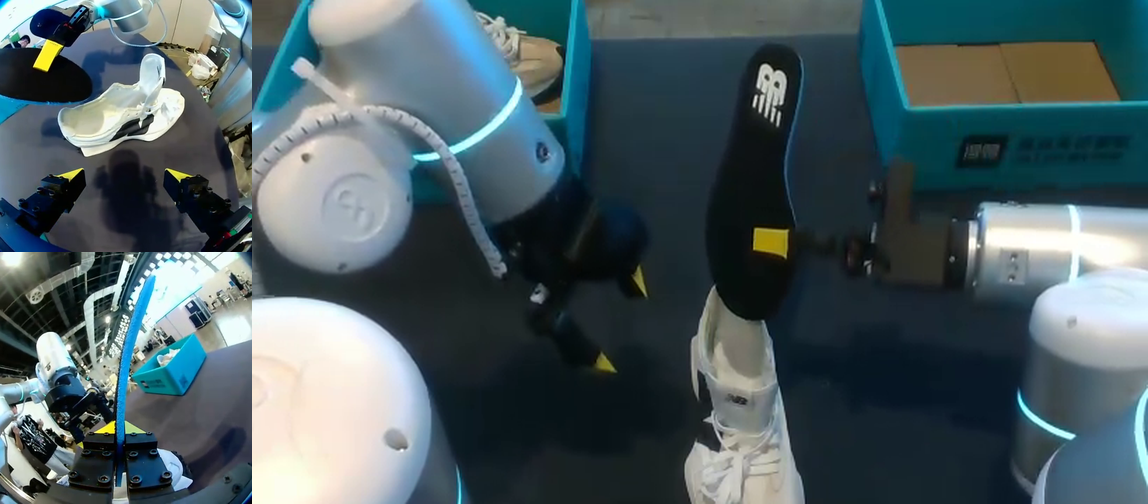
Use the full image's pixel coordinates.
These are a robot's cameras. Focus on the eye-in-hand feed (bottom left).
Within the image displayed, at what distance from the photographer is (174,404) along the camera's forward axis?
39.2cm

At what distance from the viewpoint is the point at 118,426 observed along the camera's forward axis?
0.079 metres

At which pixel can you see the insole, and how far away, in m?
[128, 346], 0.070 m

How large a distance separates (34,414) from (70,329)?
15.925ft

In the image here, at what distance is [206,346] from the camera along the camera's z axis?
242.6 cm

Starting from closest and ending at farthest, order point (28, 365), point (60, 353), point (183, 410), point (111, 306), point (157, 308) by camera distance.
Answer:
point (60, 353) < point (183, 410) < point (157, 308) < point (28, 365) < point (111, 306)

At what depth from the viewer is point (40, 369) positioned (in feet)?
0.801

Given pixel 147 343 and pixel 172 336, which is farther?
pixel 147 343

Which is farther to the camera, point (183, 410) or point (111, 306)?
point (111, 306)

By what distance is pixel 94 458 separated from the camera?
5.9 centimetres

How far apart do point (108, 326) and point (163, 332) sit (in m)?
3.560

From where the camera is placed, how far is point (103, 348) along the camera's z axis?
7103 millimetres

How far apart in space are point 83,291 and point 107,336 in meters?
3.516

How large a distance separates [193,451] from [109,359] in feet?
23.306

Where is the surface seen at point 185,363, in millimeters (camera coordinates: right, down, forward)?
(248, -63, 410)

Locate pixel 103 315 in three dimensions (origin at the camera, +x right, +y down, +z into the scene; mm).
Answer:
(-1357, -3932, 6082)

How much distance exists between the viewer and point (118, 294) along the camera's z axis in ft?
16.418

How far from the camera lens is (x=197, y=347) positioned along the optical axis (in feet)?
1.486
